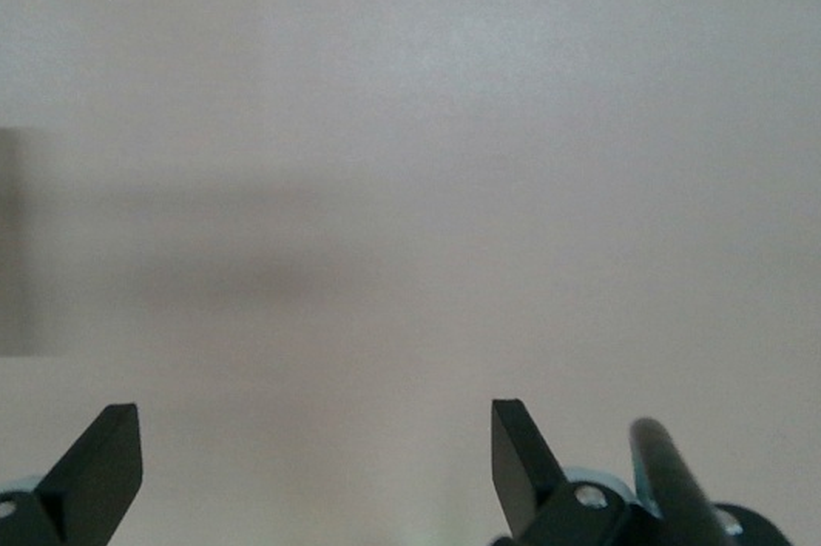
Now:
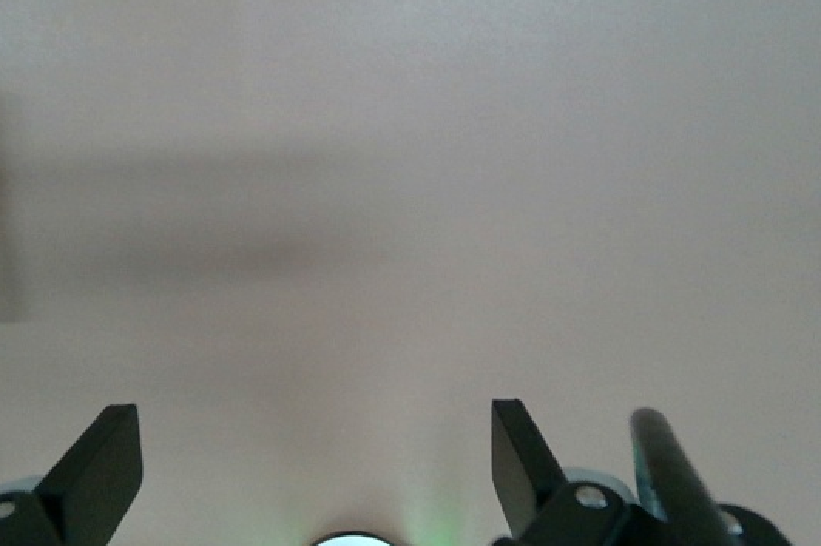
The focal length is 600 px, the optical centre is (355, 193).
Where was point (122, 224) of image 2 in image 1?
[139, 261]
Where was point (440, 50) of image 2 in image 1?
[456, 102]
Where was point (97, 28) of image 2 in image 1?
[126, 71]
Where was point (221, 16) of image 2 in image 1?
[246, 63]
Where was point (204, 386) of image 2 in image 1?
[212, 425]
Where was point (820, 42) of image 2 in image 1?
[819, 105]
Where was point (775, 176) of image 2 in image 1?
[777, 232]
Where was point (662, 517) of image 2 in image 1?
on the gripper
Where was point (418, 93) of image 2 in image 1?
[434, 142]
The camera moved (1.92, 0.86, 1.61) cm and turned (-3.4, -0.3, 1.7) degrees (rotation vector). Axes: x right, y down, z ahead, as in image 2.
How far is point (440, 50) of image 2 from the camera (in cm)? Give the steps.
Match in image 1: (456, 102)
Lens distortion: small
Without the rotation = (456, 102) rotated by (3.4, 0.3, -1.7) degrees = (457, 62)
Disparity in x = 457 - 440 = 17 px
Pixels from centre = 457 - 355 = 102 px
Depth = (focal length * move right - pixels from centre * move ahead) / disparity = (600 * 1.92 - 102 * 1.61) / 17 = (1152 - 164.22) / 17 = 987.78 / 17 = 58.1 cm
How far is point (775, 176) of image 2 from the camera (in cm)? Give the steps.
Match in image 1: (777, 232)
Lens distortion: small
Without the rotation = (777, 232) rotated by (3.4, 0.3, -1.7) degrees = (782, 184)
Disparity in y = 184 - 176 = 8 px, too small to triangulate
Depth by eye ~ 60.5 cm
